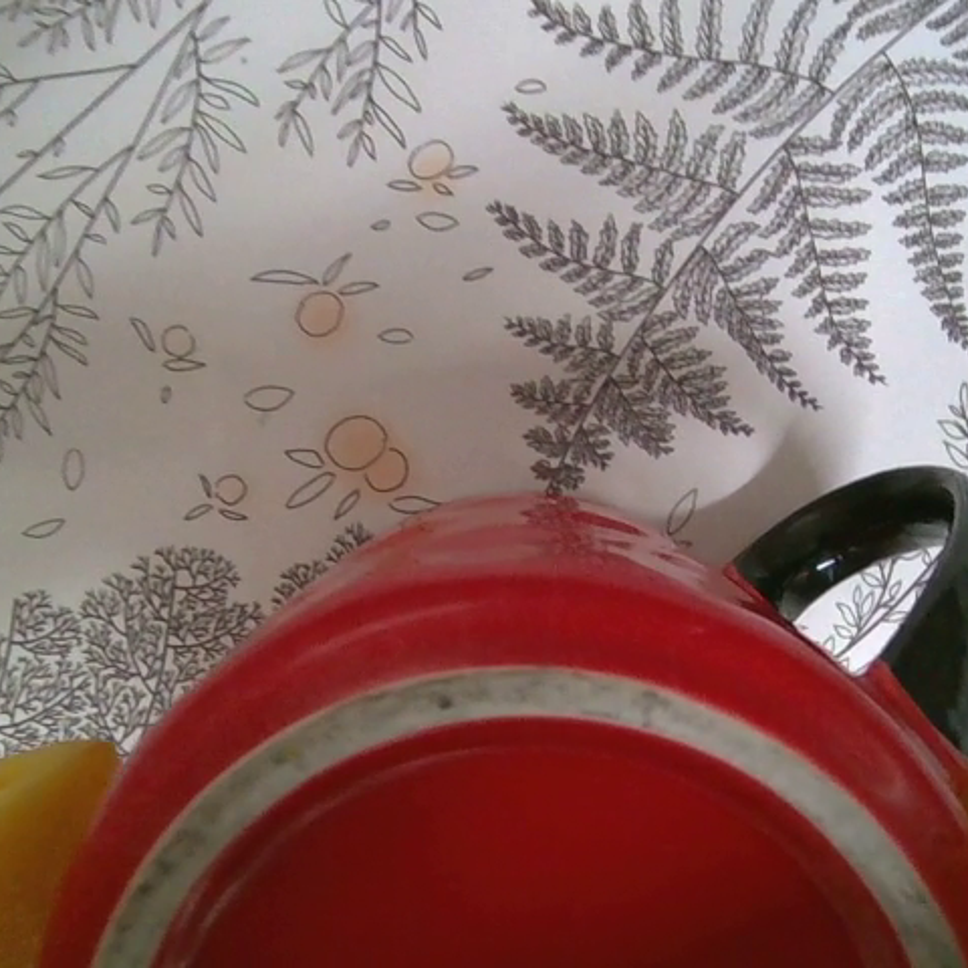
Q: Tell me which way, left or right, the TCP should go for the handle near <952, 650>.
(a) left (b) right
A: (b) right
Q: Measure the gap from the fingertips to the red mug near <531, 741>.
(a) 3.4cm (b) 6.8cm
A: (a) 3.4cm
